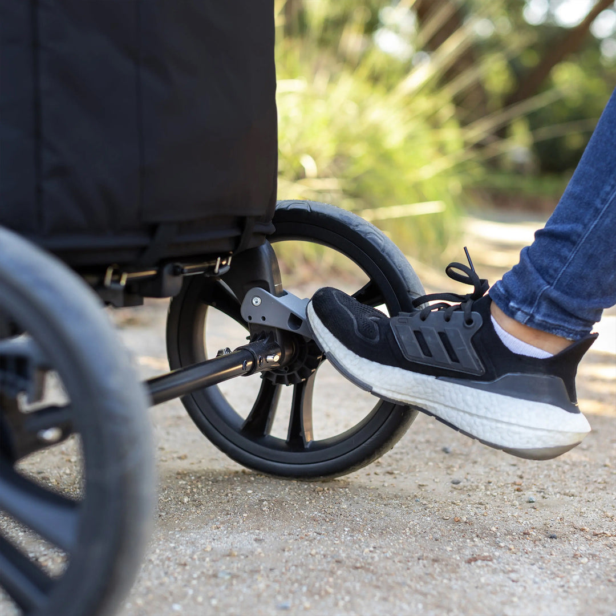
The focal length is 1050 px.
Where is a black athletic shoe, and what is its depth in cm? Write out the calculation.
Pixel: (455, 369)
Endpoints: (309, 307), (588, 425)
Size in the image = √((588 − 309)² + (425 − 307)²) = 303 px
Real size ≈ 27.6 cm
Depth = focal length × real size ÷ size in the image = 1050 × 27.6 ÷ 303 = 95.6 cm
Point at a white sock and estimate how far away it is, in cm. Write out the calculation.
Pixel: (518, 344)
Endpoints: (492, 324), (544, 359)
Size in the image = √((544 − 492)² + (359 − 324)²) = 63 px
Real size ≈ 5.6 cm
Depth = focal length × real size ÷ size in the image = 1050 × 5.6 ÷ 63 = 93.3 cm
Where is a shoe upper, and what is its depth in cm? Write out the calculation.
Pixel: (452, 345)
Endpoints: (314, 308), (572, 379)
Size in the image = √((572 − 314)² + (379 − 308)²) = 268 px
Real size ≈ 24.7 cm
Depth = focal length × real size ÷ size in the image = 1050 × 24.7 ÷ 268 = 96.8 cm
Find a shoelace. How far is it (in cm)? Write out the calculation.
Pixel: (456, 297)
Endpoints: (421, 320), (477, 275)
Size in the image = √((477 − 421)² + (320 − 275)²) = 72 px
Real size ≈ 6.8 cm
Depth = focal length × real size ÷ size in the image = 1050 × 6.8 ÷ 72 = 99.2 cm
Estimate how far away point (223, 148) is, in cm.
90.9
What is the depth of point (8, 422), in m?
0.797
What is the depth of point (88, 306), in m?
0.753
